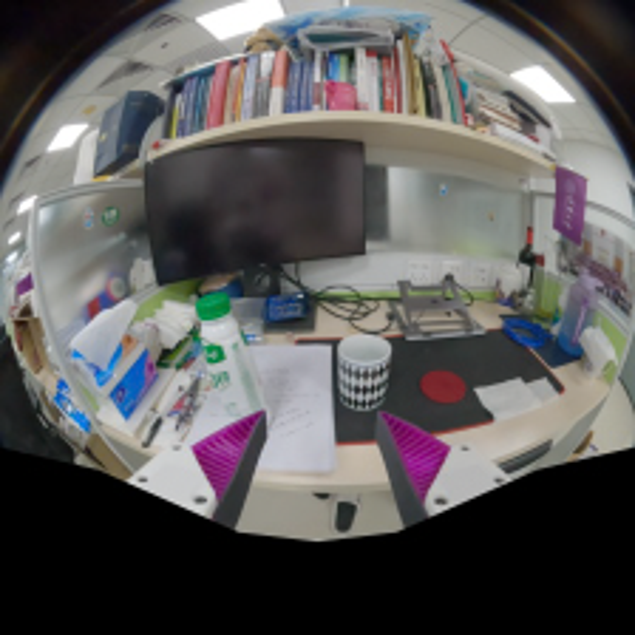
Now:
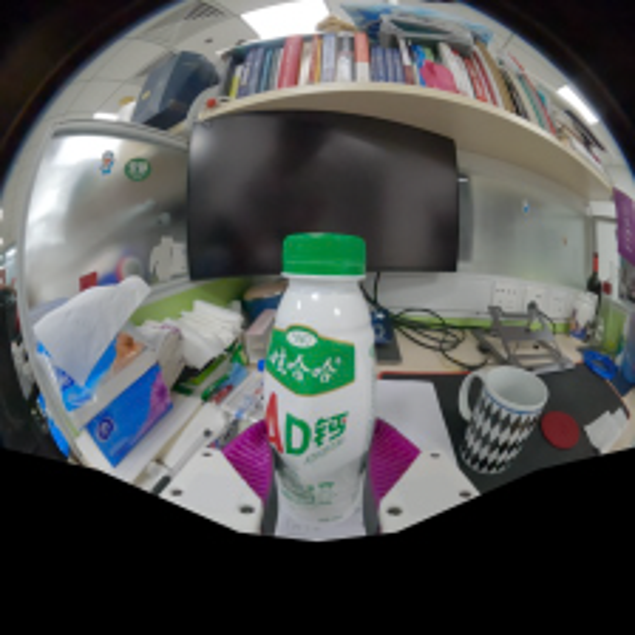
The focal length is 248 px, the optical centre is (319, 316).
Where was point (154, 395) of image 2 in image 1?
[146, 370]
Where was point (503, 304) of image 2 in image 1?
[415, 278]
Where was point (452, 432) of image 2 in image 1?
[335, 380]
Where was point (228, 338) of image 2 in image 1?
[188, 325]
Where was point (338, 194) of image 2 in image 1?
[259, 208]
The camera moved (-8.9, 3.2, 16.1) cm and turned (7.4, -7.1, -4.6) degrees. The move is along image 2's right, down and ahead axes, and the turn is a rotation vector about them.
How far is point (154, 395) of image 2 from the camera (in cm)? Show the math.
In image 1: (146, 370)
Lens distortion: too large to triangulate
Depth ~ 23.1 cm
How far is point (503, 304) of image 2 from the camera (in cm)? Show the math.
In image 1: (415, 278)
Lens distortion: too large to triangulate
Depth ~ 52.1 cm
